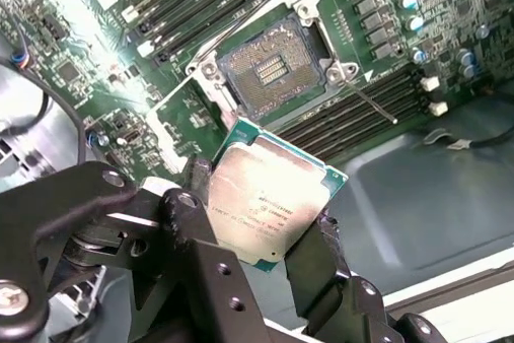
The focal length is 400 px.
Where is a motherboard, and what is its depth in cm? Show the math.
Location: (338, 68)
Edge pixels: (48, 83), (501, 83)
Span in pixels = 501 - 48 = 453 px
Real span ≈ 31.6 cm
Distance from the camera = focal length * real span / span in pixels = 400 * 31.6 / 453 = 27.9 cm
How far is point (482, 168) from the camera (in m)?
0.238
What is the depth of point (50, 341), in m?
0.310
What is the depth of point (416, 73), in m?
0.263
